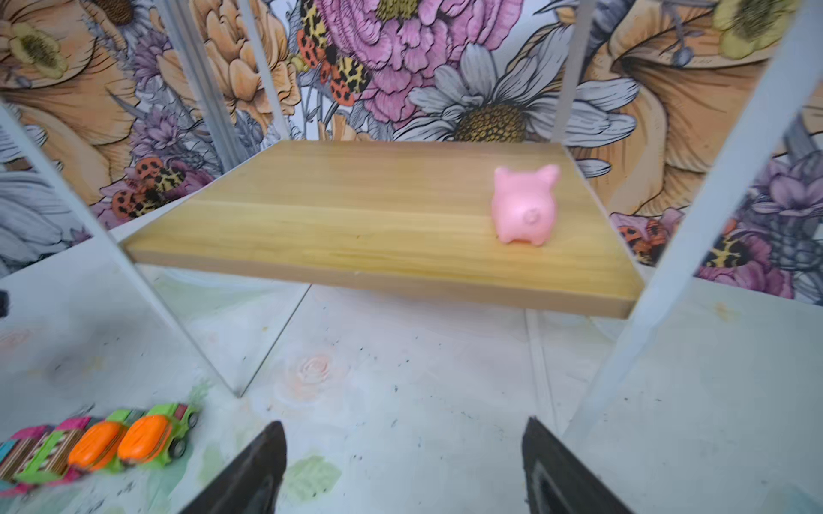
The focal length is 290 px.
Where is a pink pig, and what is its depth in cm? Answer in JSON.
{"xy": [524, 207], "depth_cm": 13.6}
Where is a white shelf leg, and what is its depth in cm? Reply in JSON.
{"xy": [741, 147], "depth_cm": 7.5}
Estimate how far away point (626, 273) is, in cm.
13.3
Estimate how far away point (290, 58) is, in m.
0.521
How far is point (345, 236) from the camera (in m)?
0.169
